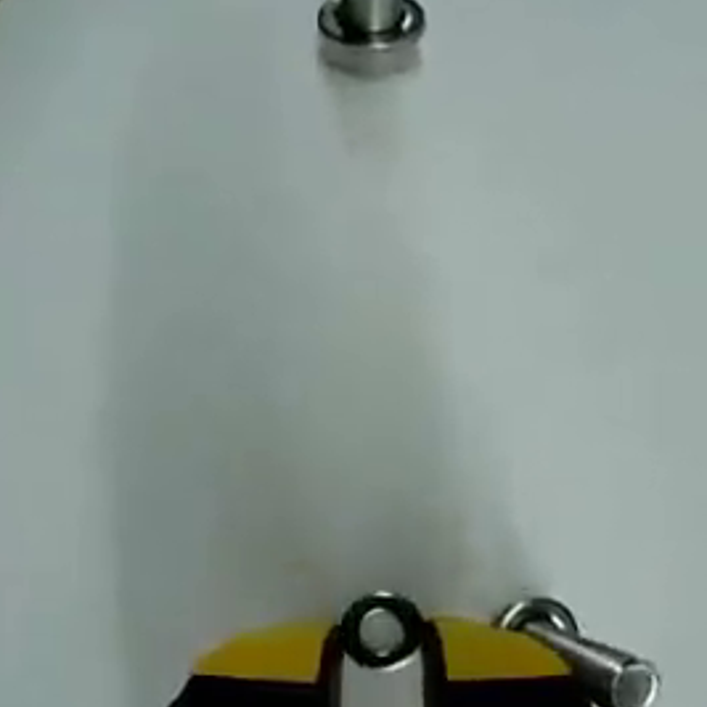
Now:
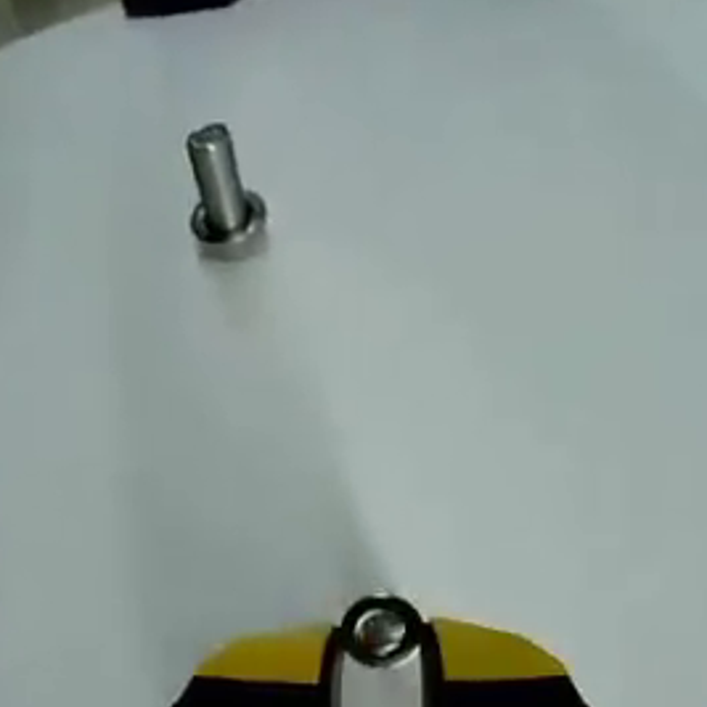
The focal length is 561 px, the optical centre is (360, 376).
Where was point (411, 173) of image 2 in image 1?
[601, 30]
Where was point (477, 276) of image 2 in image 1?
[683, 166]
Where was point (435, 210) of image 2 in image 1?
[631, 77]
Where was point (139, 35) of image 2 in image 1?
out of view
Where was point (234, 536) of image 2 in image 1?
[320, 455]
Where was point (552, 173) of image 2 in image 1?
out of view
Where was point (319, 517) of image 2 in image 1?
[453, 447]
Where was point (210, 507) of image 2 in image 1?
[290, 404]
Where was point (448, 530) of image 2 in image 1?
[627, 497]
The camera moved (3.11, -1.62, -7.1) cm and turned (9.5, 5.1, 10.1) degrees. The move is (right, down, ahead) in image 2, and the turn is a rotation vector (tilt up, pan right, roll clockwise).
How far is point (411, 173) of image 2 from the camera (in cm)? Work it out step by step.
Same point in image 1: (601, 30)
Lens distortion: too large to triangulate
Depth ≈ 28.7 cm
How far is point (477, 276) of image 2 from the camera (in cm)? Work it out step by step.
Same point in image 1: (683, 166)
Lens distortion: too large to triangulate
Depth ≈ 25.6 cm
